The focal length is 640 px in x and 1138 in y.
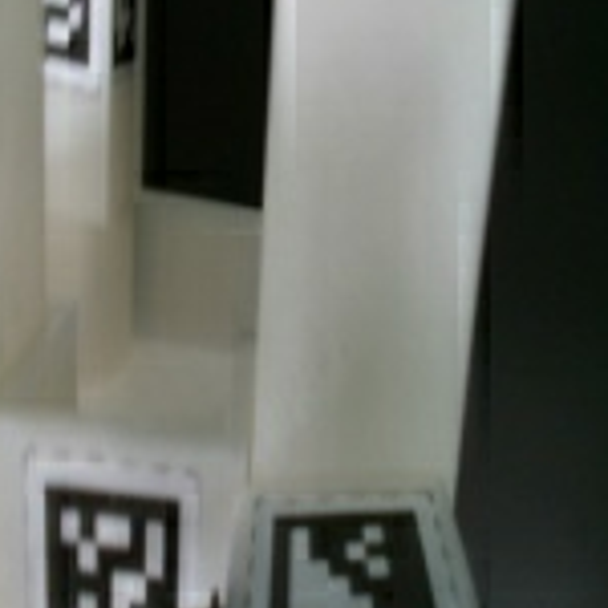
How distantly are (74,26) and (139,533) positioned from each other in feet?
0.26

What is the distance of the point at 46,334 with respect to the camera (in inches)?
4.23

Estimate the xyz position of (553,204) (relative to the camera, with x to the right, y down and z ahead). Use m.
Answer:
(0.074, -0.017, 0.192)

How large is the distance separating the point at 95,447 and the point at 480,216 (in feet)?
0.18

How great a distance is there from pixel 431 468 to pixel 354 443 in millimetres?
11

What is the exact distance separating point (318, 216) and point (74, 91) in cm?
8.3

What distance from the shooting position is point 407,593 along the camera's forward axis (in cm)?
6.8

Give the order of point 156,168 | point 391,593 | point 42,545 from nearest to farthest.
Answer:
point 391,593
point 42,545
point 156,168

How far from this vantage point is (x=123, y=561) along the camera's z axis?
0.294ft

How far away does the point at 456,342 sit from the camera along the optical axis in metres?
0.09

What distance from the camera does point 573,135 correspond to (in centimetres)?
18.9

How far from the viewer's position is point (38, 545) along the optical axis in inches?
3.49

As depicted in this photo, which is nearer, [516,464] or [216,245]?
[216,245]

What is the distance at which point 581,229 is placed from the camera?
0.636 ft

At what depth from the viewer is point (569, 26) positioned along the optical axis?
0.605 ft

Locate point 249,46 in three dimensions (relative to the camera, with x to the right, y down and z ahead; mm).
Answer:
(-15, -41, 181)

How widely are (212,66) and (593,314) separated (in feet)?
0.40

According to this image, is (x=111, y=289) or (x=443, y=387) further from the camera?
(x=111, y=289)

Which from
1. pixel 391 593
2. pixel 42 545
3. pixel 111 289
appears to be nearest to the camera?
pixel 391 593

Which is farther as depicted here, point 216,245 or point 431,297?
point 216,245

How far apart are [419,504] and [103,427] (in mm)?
44

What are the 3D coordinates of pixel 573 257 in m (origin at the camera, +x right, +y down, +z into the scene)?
(0.082, -0.008, 0.195)

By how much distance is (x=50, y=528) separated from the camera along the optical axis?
88mm
